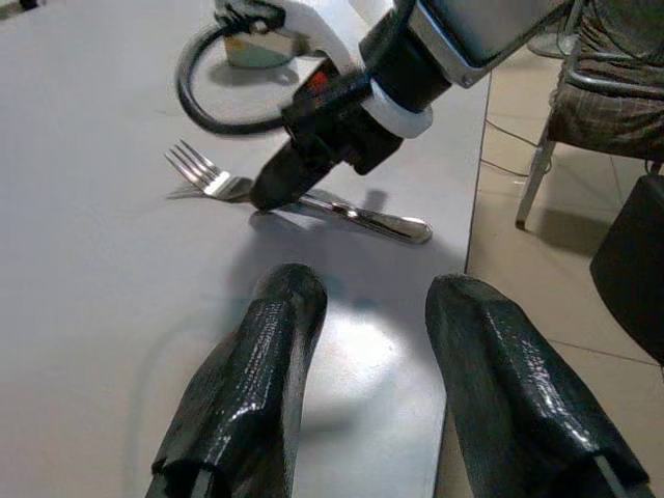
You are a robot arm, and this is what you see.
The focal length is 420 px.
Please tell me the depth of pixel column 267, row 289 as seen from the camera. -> I'd say 83mm.
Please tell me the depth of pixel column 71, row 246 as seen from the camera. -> I'd say 249mm.
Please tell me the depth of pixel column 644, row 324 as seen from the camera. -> I'd say 916mm.
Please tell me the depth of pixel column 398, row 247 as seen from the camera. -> I'd say 237mm.
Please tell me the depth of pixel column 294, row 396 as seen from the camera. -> I'd say 71mm.
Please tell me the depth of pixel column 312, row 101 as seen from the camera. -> I'd say 171mm.
